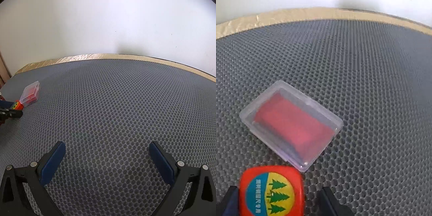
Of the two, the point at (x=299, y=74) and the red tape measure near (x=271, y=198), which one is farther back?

the point at (x=299, y=74)

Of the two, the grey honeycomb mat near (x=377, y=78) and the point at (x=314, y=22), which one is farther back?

the point at (x=314, y=22)

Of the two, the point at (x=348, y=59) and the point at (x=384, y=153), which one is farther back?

the point at (x=348, y=59)

